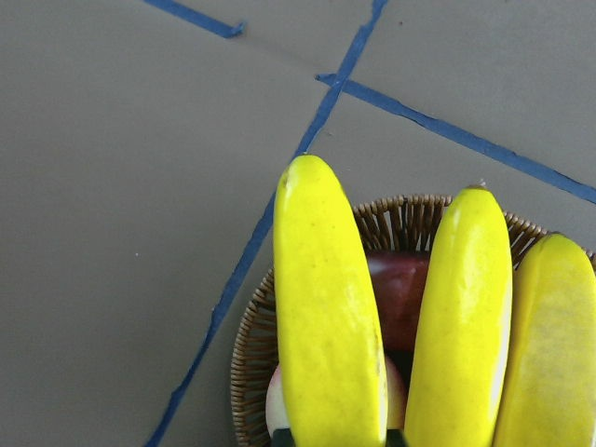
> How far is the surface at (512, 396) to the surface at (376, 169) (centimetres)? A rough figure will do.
Close to 17 cm.
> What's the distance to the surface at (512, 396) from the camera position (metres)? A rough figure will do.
I'd estimate 0.19 m.
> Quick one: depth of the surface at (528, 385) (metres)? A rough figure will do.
Depth: 0.19 m.
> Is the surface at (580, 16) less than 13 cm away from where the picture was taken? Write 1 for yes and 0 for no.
0
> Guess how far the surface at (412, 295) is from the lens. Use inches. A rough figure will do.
It's roughly 9 in from the lens.
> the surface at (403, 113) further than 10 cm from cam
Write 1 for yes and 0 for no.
1
